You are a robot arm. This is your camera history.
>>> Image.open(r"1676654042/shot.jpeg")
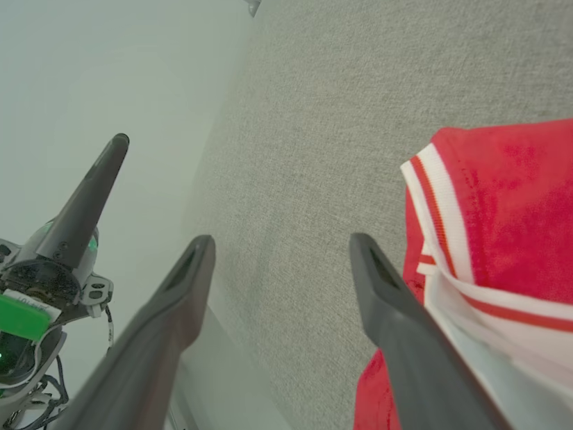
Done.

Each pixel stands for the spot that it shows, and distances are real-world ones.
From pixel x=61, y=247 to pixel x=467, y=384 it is 8 inches.
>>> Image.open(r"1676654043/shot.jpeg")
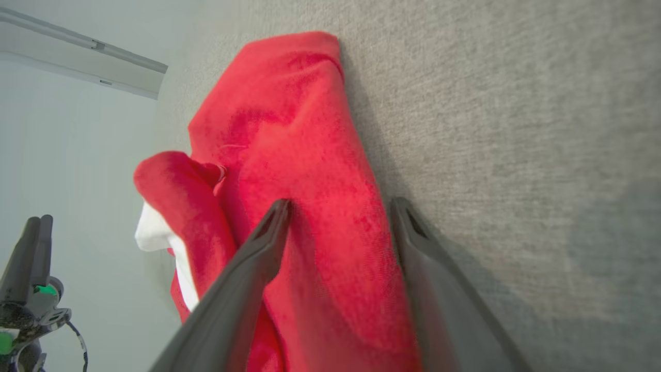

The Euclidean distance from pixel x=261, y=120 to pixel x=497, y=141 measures 4 inches.
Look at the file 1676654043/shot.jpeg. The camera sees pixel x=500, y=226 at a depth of 3 inches.
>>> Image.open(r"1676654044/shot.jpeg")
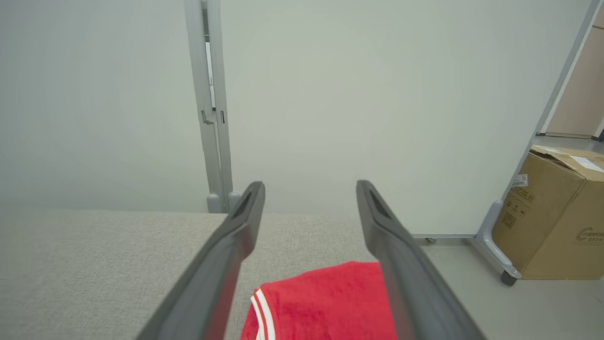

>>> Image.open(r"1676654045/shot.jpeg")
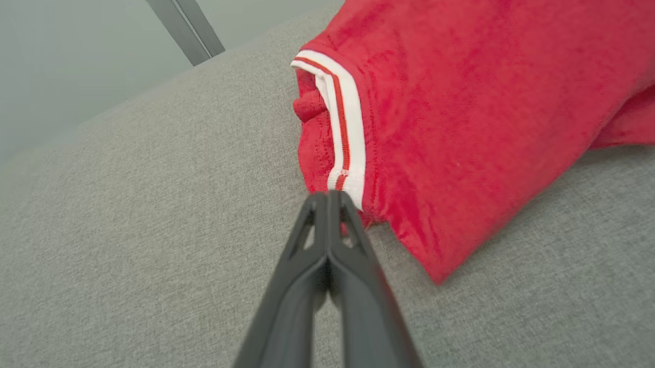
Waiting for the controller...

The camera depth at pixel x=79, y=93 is 27 inches.
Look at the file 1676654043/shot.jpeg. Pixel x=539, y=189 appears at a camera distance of 3 inches.
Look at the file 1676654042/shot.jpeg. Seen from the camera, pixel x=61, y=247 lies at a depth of 8 inches.
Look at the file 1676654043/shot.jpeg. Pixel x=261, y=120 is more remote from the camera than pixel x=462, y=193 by 2 inches.
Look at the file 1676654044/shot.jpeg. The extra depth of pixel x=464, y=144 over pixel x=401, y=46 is 4 inches.
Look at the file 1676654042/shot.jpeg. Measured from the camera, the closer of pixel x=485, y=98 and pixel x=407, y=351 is pixel x=407, y=351.
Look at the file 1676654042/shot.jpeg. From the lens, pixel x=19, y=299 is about 7 inches away.
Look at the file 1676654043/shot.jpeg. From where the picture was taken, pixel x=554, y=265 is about 3 inches away.
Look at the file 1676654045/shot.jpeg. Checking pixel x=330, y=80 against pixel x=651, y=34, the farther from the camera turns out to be pixel x=330, y=80.
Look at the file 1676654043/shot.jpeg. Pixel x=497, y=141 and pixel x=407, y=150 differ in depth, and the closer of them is pixel x=497, y=141.
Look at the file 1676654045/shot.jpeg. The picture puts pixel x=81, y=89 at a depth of 26 inches.
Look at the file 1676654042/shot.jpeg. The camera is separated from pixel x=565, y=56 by 6 inches.
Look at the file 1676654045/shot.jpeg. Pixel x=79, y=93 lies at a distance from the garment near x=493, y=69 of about 30 inches.
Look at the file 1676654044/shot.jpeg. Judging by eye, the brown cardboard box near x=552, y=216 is 26 inches from the camera.
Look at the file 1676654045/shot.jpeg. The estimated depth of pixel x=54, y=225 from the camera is 11 inches.
